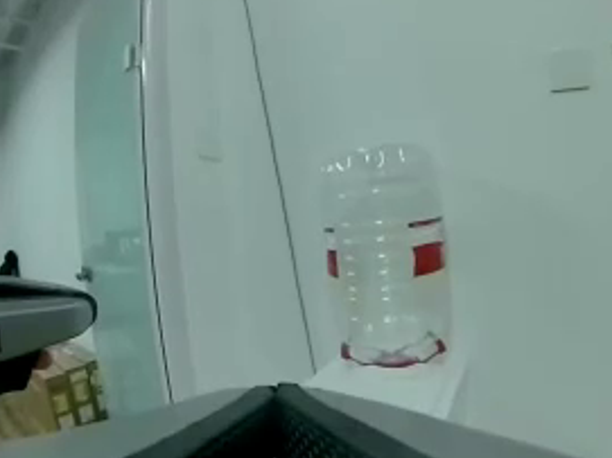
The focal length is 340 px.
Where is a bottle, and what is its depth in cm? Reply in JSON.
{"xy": [391, 251], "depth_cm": 60.0}
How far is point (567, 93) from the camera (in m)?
0.574
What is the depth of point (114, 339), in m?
1.389
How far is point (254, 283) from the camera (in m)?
1.091
